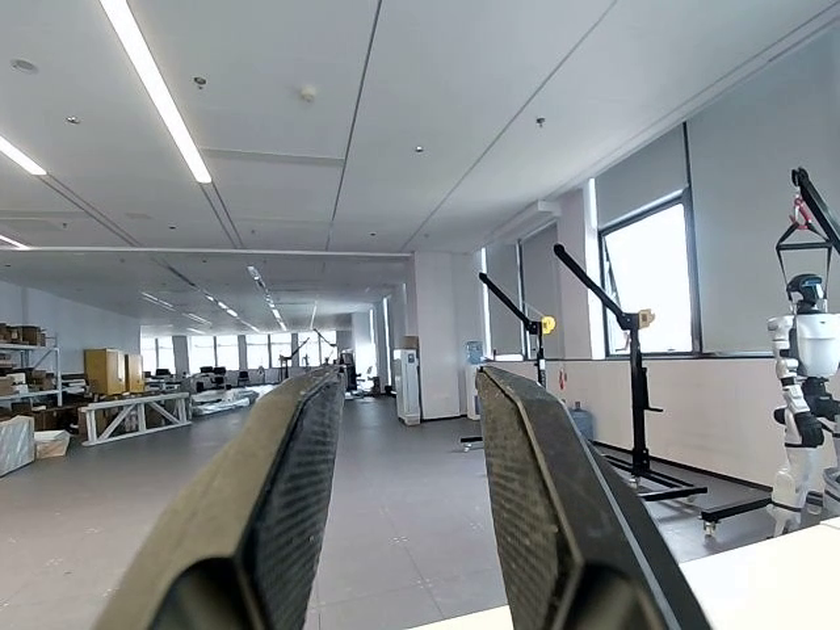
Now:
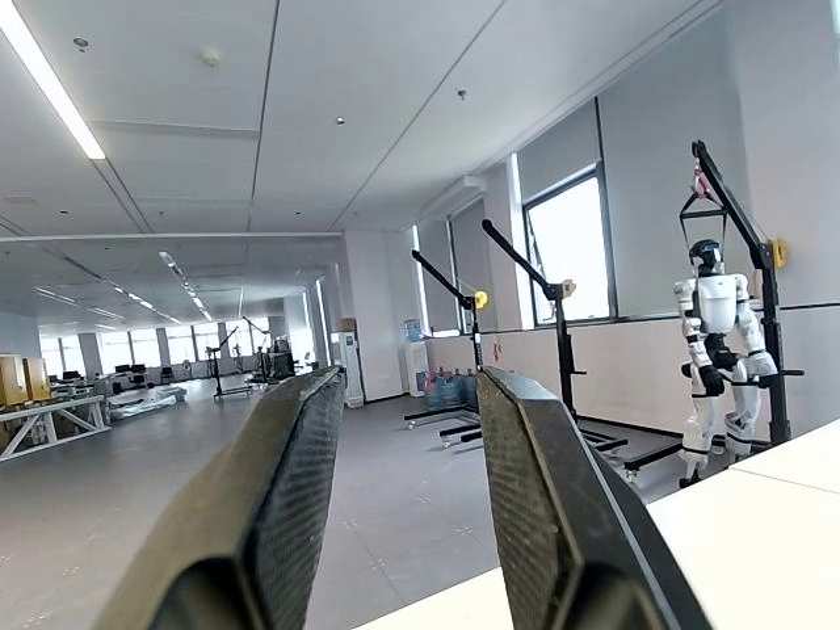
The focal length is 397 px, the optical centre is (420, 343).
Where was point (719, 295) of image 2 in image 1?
[821, 336]
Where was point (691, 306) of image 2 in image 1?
[787, 345]
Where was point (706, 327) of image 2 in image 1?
[804, 369]
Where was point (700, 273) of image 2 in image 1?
[799, 310]
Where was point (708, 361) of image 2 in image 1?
[805, 407]
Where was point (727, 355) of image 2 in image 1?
[829, 402]
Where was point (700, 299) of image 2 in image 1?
[798, 339]
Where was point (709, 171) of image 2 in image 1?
[811, 200]
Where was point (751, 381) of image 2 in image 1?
out of view
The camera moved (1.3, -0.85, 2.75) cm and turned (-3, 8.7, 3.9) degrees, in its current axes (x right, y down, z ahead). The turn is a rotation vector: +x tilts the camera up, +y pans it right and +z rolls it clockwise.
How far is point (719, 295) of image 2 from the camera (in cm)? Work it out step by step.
Match in image 1: (821, 336)
Lens distortion: small
With the camera's turn undone = (821, 336) rotated by (3, -8.7, -3.9) degrees = (714, 295)
Shift in x = 714 - 719 = -5 px, too small to triangulate
Estimated depth ≈ 180.3 cm
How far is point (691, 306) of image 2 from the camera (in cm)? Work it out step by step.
Match in image 1: (787, 345)
Lens distortion: small
With the camera's turn undone = (787, 345) rotated by (3, -8.7, -3.9) degrees = (688, 305)
Shift in x = 688 - 691 = -3 px, too small to triangulate
Estimated depth ≈ 186.2 cm
